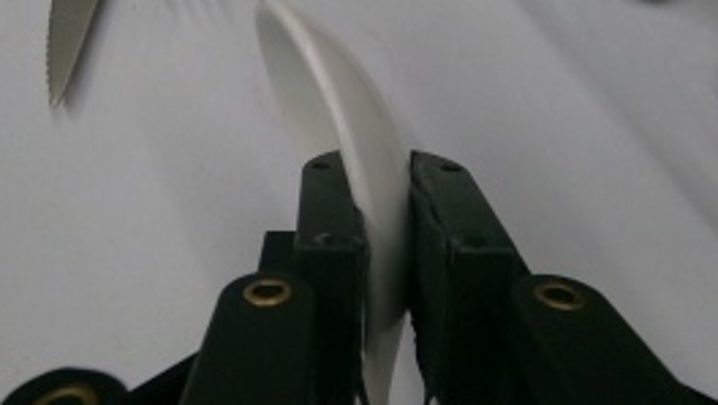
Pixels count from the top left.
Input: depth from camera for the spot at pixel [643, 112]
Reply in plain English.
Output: Roughly 16.2 cm from the viewpoint.
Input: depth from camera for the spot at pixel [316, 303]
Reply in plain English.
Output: Roughly 7.6 cm from the viewpoint.
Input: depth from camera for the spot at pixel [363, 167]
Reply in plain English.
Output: Roughly 9.2 cm from the viewpoint.
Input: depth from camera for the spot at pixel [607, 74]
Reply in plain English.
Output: Roughly 16.5 cm from the viewpoint.
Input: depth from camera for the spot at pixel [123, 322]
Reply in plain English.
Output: Roughly 13.6 cm from the viewpoint.
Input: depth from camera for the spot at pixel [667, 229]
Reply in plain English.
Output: Roughly 15.1 cm from the viewpoint.
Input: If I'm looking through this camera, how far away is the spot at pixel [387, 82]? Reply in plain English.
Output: It's 16.0 cm away.
